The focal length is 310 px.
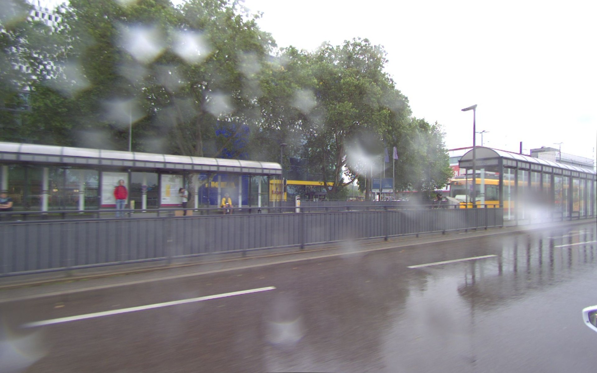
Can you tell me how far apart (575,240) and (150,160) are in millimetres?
17120

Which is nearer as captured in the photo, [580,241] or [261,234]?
[261,234]

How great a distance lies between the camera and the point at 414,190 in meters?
61.9

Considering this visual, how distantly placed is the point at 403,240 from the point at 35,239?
25.0ft

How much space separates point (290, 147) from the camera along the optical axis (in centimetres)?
3385

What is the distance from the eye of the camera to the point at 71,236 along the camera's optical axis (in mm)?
4619

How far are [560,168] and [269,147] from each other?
2459 cm

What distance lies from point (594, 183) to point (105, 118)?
37043mm

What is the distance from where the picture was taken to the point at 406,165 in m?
57.0

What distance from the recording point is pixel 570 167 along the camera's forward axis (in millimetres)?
17583

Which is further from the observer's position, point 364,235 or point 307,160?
point 307,160

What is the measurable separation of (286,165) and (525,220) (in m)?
23.5

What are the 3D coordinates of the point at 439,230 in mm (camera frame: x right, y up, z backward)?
(4610, -1330, -10171)

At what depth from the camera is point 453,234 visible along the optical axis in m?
9.61

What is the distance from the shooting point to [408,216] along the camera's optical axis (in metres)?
9.11

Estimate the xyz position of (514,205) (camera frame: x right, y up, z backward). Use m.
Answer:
(9.36, -0.72, -13.40)

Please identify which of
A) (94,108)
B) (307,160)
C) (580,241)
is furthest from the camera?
(307,160)

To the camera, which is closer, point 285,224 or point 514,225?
point 285,224

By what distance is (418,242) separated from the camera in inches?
336

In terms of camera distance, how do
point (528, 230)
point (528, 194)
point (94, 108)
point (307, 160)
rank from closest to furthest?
1. point (528, 230)
2. point (528, 194)
3. point (94, 108)
4. point (307, 160)

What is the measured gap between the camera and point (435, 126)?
58.3m

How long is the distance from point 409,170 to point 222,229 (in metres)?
51.3

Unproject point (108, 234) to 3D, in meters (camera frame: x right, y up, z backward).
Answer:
(-3.07, -0.71, -4.90)
